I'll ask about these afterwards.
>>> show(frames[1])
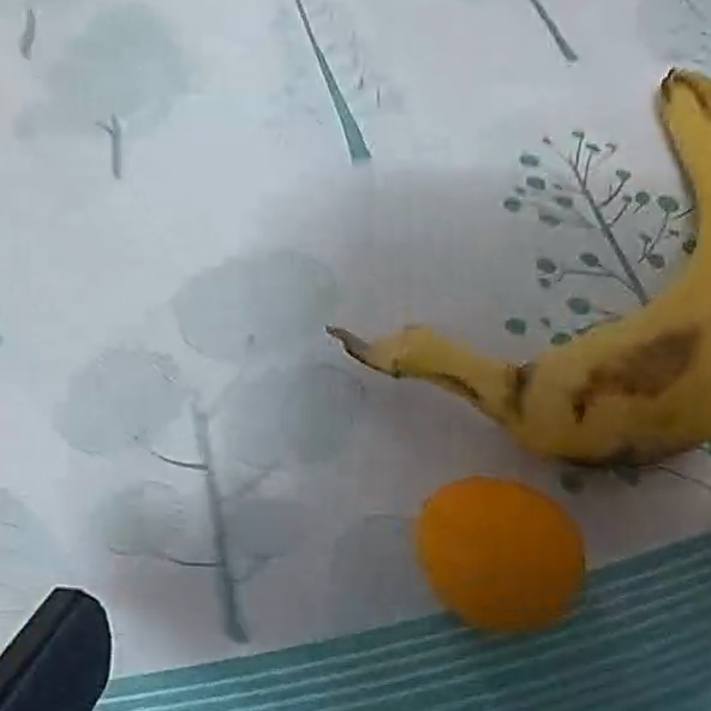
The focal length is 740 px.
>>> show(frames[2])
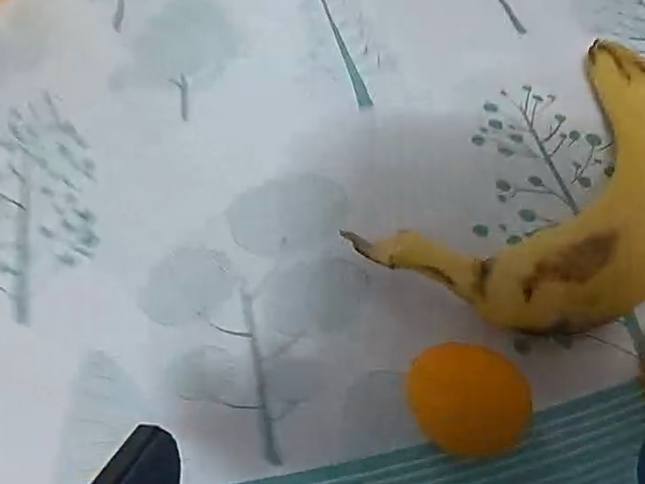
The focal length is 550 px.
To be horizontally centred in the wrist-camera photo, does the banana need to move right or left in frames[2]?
Left.
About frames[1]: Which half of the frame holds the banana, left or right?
Right.
